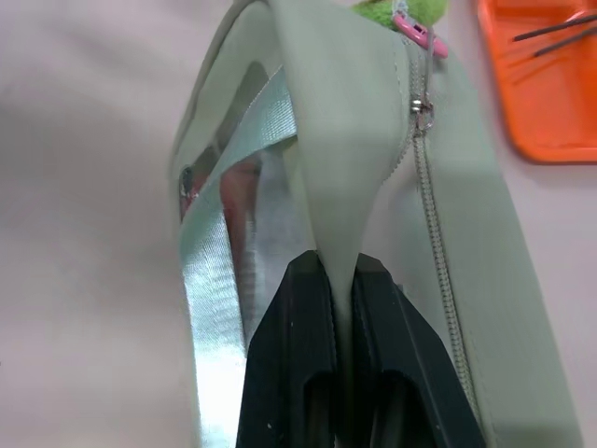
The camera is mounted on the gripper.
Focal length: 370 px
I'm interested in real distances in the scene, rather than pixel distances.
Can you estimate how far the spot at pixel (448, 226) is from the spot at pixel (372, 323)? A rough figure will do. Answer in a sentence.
The real-world distance between the spot at pixel (372, 323) and the spot at pixel (448, 226) is approximately 6 centimetres.

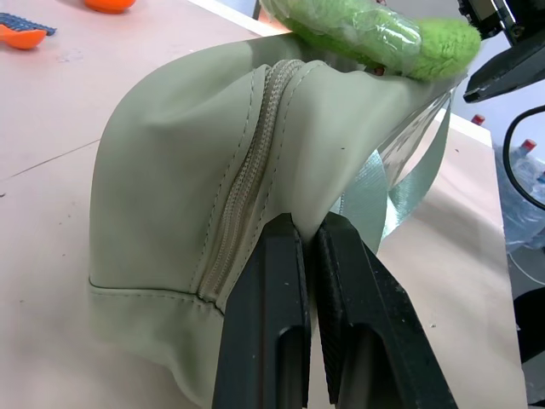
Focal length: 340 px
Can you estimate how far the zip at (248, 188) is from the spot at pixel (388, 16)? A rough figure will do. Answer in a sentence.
The real-world distance between the spot at pixel (388, 16) and the zip at (248, 188) is approximately 7 centimetres.

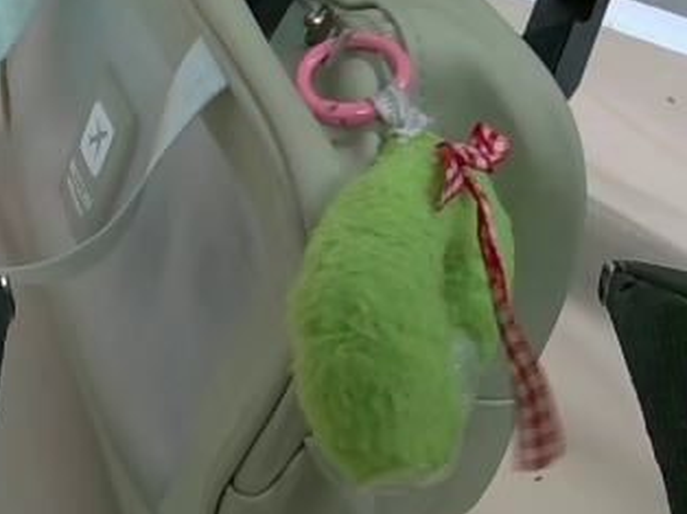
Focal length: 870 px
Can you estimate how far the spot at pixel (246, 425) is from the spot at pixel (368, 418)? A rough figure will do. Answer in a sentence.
The real-world distance between the spot at pixel (368, 418) and the spot at pixel (246, 425) is approximately 5 centimetres.

